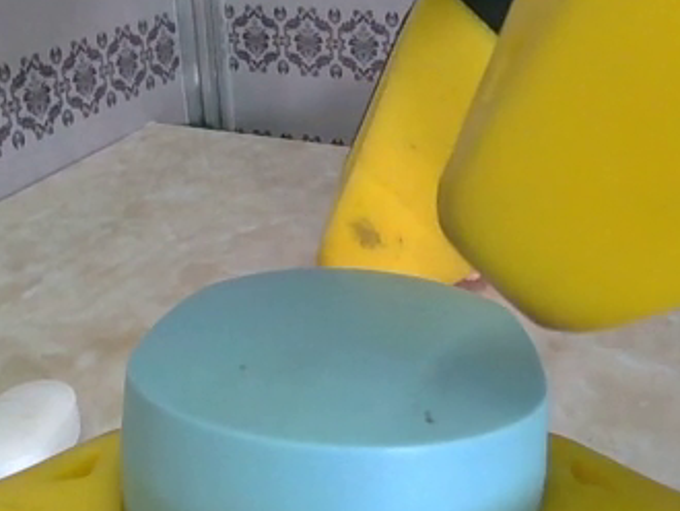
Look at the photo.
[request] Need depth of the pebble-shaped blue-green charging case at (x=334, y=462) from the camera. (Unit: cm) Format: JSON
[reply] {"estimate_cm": 5.9}
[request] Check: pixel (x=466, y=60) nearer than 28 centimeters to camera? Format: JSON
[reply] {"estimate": true}
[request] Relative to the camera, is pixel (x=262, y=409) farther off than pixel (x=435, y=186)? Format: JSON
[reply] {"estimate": false}
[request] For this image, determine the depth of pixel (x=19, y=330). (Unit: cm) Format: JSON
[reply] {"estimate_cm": 47.3}
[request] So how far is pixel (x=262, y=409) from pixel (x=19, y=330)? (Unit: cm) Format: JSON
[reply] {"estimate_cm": 44.8}
